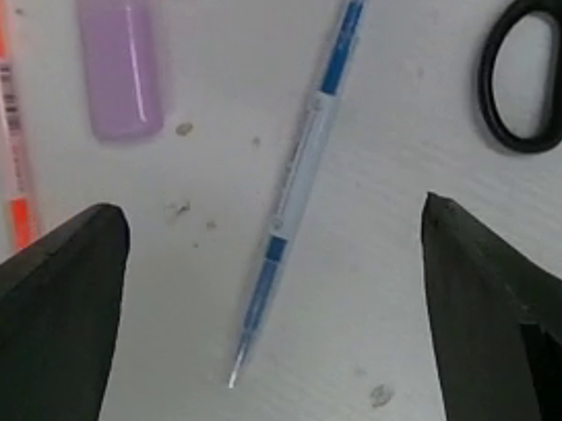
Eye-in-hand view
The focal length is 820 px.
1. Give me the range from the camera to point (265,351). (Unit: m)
0.277
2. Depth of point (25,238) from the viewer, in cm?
28.0
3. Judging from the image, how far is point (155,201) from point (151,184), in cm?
0.6
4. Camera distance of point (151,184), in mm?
275
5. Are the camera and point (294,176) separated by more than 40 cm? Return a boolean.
False
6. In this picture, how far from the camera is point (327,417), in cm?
27.7
